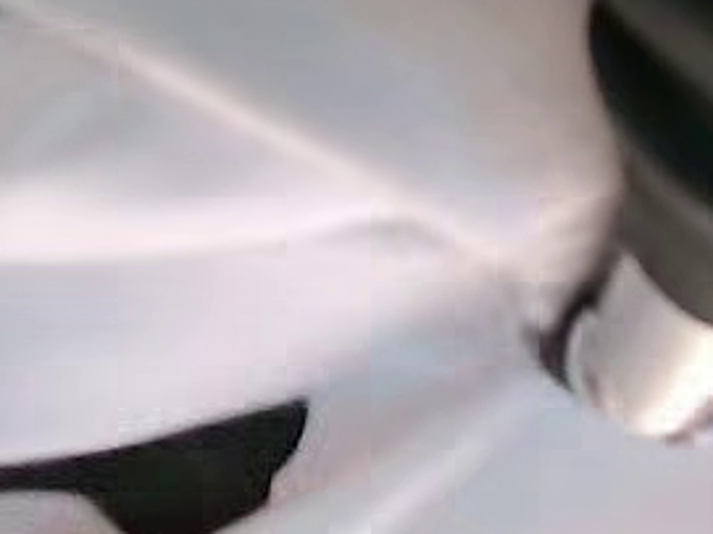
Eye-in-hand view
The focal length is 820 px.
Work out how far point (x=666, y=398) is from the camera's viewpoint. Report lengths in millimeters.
97
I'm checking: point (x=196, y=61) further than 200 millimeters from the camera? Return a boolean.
false
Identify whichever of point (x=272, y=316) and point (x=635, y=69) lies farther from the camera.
point (x=272, y=316)
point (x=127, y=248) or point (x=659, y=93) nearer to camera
point (x=659, y=93)
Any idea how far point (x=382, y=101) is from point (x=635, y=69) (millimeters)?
28
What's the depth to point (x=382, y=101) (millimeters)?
90
